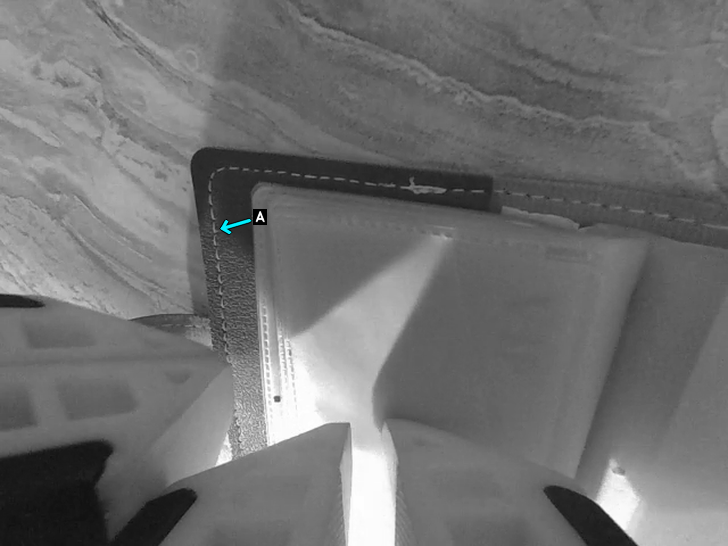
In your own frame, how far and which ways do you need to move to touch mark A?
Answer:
left 3.0 cm, up 4.1 cm, forward 1.7 cm
